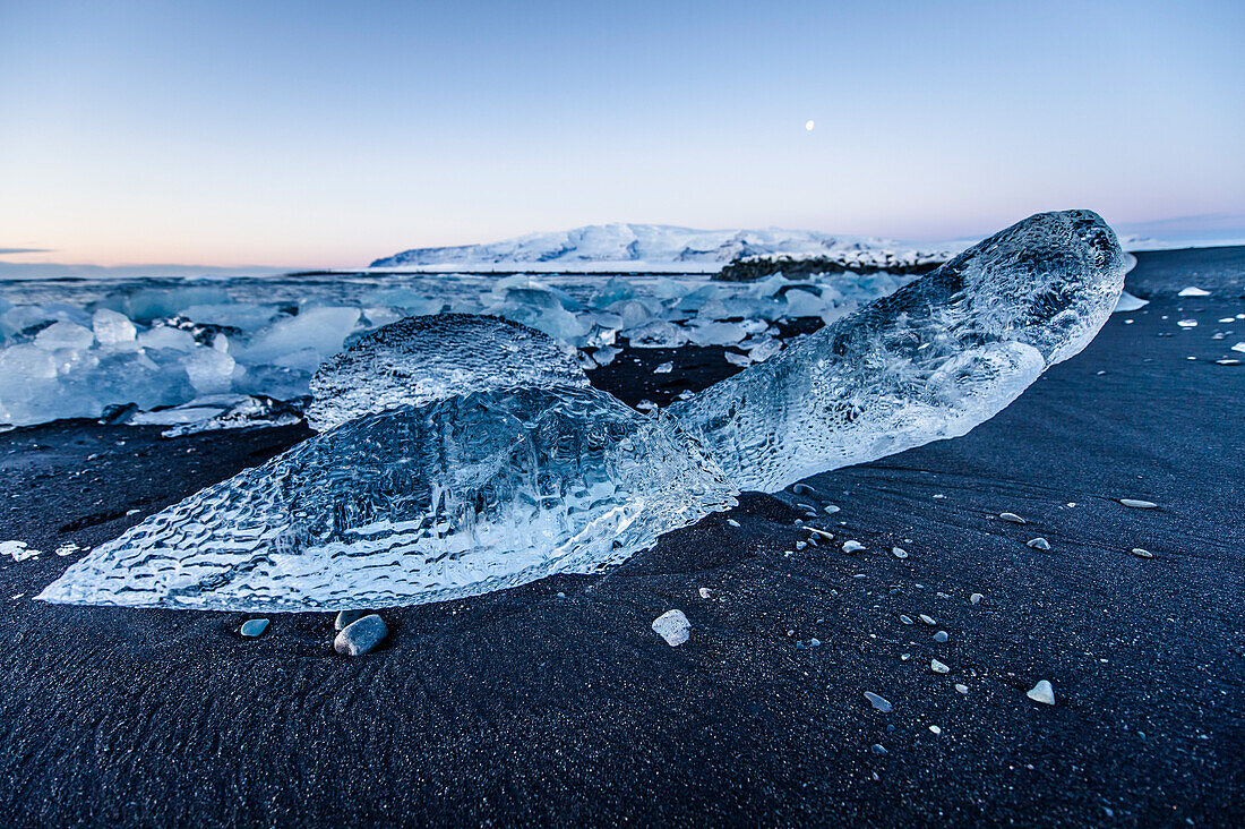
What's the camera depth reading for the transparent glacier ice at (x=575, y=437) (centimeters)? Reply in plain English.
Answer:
The transparent glacier ice at (x=575, y=437) sits 60.7cm from the camera.
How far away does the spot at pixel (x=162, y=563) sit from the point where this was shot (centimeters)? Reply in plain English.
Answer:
The spot at pixel (x=162, y=563) is at a depth of 55.5cm.
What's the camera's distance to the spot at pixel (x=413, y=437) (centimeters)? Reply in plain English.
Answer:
The estimated depth of the spot at pixel (x=413, y=437) from the camera is 59.9cm.
